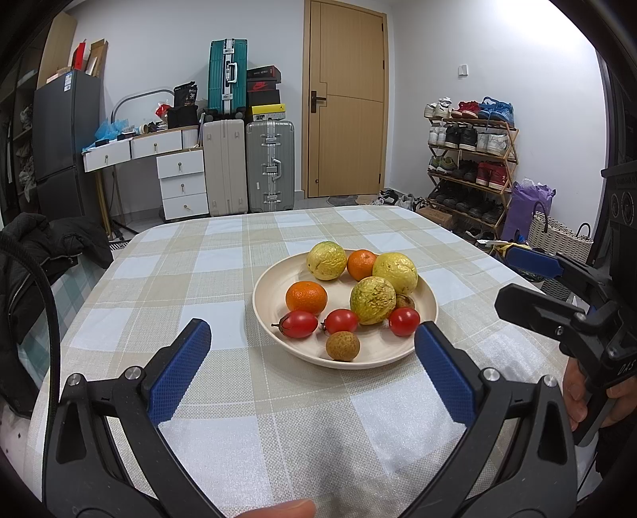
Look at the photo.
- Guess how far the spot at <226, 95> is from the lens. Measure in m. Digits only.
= 1.735
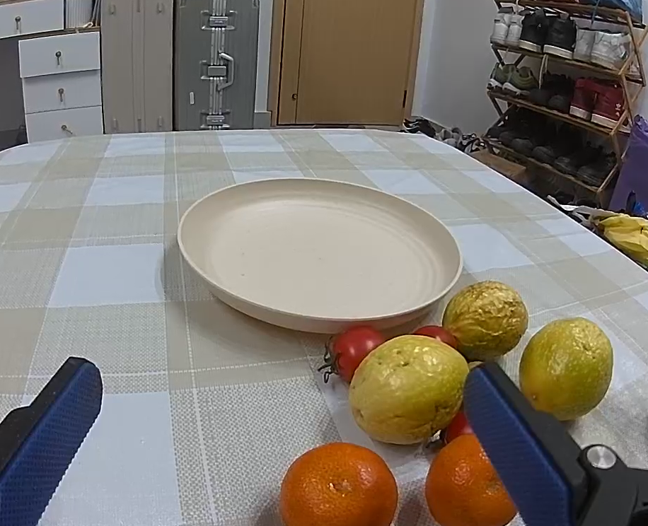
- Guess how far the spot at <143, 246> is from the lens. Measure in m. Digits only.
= 0.332
